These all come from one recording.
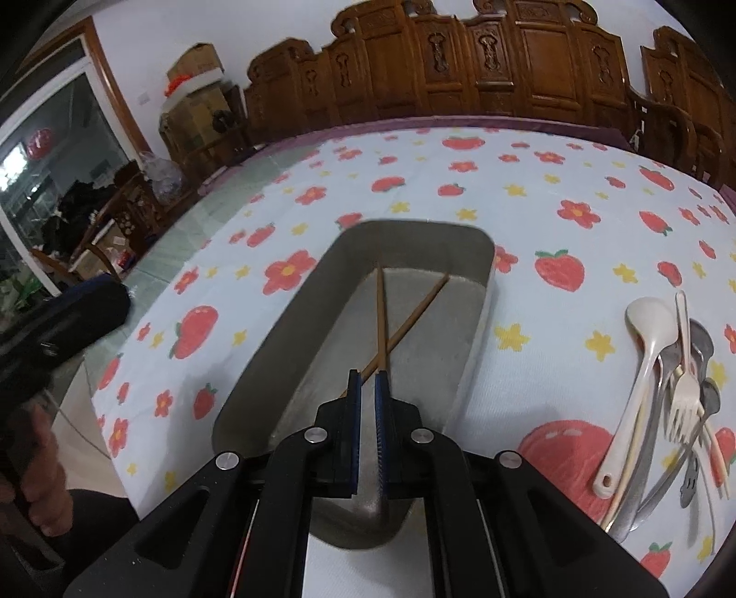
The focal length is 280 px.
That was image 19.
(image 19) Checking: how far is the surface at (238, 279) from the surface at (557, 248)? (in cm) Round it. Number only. 36
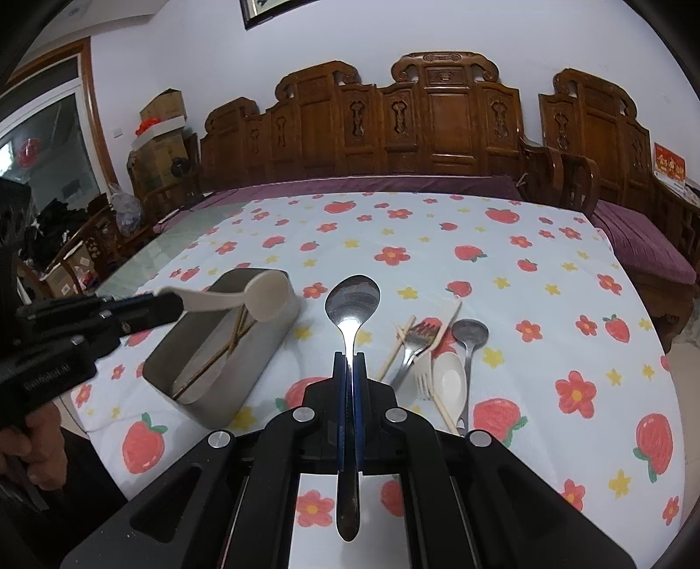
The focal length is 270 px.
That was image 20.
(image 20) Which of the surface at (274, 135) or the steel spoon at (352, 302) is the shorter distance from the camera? steel spoon at (352, 302)
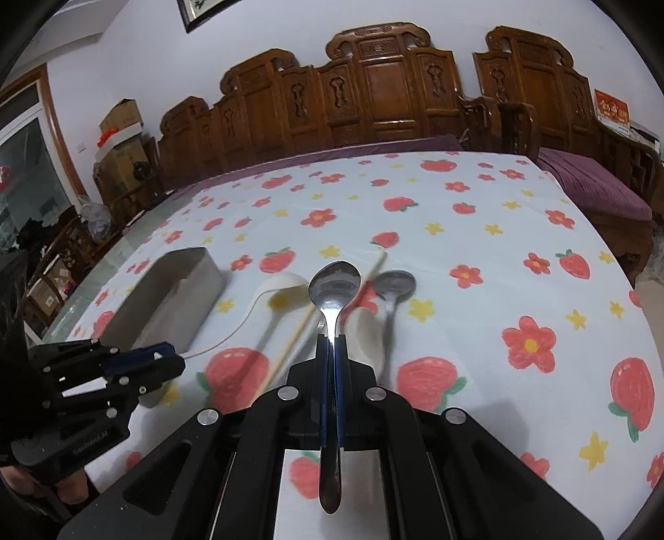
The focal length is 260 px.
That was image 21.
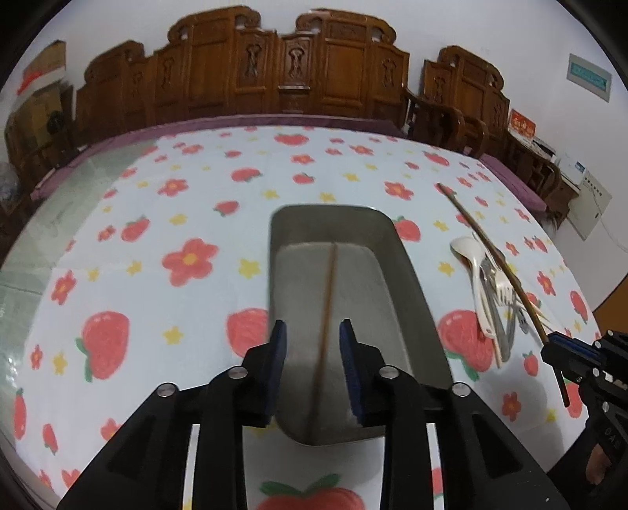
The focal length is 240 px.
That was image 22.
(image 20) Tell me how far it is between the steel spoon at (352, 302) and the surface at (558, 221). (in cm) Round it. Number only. 58
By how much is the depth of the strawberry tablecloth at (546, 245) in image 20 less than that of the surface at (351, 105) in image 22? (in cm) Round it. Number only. 64
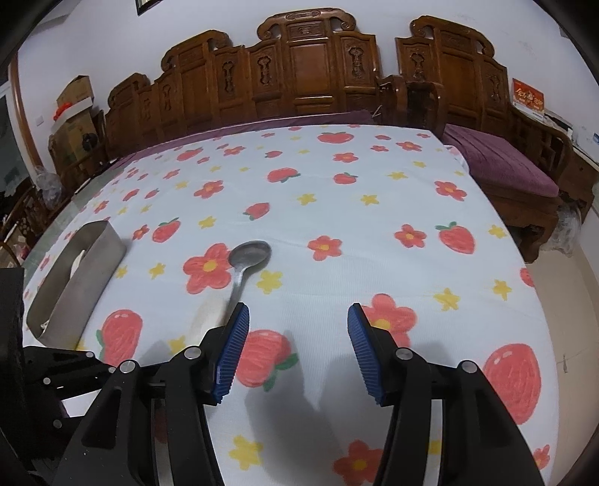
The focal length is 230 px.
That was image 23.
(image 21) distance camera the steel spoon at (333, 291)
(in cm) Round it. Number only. 14
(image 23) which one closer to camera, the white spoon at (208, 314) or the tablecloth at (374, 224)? white spoon
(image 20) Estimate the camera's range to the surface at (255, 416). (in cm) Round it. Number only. 24
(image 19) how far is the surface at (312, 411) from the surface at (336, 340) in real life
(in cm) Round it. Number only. 6
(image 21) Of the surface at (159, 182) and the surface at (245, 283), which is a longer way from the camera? surface at (159, 182)
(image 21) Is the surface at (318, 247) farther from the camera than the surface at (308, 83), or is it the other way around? surface at (308, 83)
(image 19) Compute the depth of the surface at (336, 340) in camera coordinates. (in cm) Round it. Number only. 22
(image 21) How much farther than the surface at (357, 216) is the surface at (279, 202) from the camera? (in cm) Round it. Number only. 12
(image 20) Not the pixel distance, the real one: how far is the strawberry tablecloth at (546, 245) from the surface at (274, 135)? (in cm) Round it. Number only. 155
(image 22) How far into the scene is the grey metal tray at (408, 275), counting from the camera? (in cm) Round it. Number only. 20
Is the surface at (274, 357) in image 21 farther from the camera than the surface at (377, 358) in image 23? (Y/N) Y
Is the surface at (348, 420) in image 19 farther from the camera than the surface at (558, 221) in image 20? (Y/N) N
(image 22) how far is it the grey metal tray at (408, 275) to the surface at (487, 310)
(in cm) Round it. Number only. 14
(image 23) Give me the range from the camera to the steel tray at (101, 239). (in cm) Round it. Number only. 23
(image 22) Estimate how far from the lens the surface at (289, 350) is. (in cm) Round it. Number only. 19
